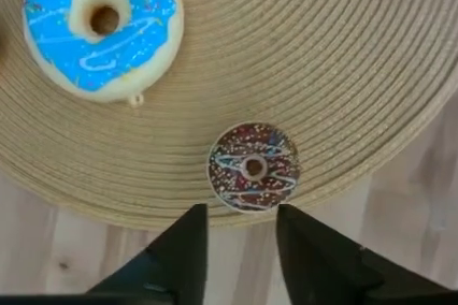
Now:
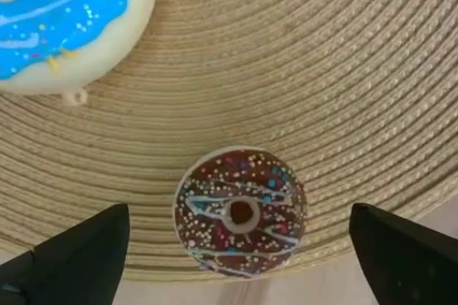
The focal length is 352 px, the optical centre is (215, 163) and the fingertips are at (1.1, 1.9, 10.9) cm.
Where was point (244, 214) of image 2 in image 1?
[256, 169]
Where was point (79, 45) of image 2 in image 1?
[140, 64]
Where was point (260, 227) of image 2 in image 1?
[268, 173]
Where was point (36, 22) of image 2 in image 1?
[113, 53]
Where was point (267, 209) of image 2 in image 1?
[271, 160]
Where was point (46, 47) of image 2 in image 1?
[121, 67]
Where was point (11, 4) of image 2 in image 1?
[98, 44]
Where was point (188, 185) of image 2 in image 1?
[216, 149]
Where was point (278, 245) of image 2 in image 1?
[281, 183]
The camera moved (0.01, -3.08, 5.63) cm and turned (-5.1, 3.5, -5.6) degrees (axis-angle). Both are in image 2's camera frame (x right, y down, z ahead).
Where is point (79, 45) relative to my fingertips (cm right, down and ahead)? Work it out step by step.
Match in image 1: (140, 64)
Lens distortion: small
Without the rotation = (140, 64) rotated by (5.1, -3.5, 5.6) degrees = (127, 19)
Disparity in x = 127 - 79 = 48 px
Pixels from centre = 127 - 215 = -88 px
Depth = (focal length · move right - pixels from centre · move ahead) / disparity = (352 · 0.01 - (-88) · 5.63) / 48 = (3.52 - (-495.44)) / 48 = 498.96 / 48 = 10.4 cm
Right of the camera = (x - centre x) · depth / focal length = (79 - 215) · 10.4 / 352 = -4.0 cm
Down from the camera = (y - centre y) · depth / focal length = (45 - 163) · 10.4 / 352 = -3.5 cm
Offset = (right, down, depth) - fingertips = (-4.0, -3.5, 10.4) - (1.1, 1.9, 10.9) = (-5.1, -5.4, -0.5) cm
Between the fingers? no
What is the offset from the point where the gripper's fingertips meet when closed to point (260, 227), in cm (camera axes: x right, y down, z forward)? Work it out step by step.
Match in image 1: (268, 173)
Lens distortion: small
Without the rotation = (268, 173) rotated by (5.1, -3.5, 5.6) degrees = (247, 146)
Disparity in y = 146 - 227 = -81 px
Pixels from centre = 146 - 163 = -17 px
Depth = (focal length · move down - pixels from centre · move ahead) / disparity = (352 · (-3.08) - (-17) · 5.63) / (-81) = (-1084.16 - (-95.71)) / (-81) = -988.45 / (-81) = 12.2 cm
Right of the camera = (x - centre x) · depth / focal length = (260 - 215) · 12.2 / 352 = 1.6 cm
Down from the camera = (y - centre y) · depth / focal length = (227 - 163) · 12.2 / 352 = 2.2 cm
Offset = (right, down, depth) - fingertips = (1.6, 2.2, 12.2) - (1.1, 1.9, 10.9) = (0.5, 0.3, 1.3) cm
Between the fingers? maybe
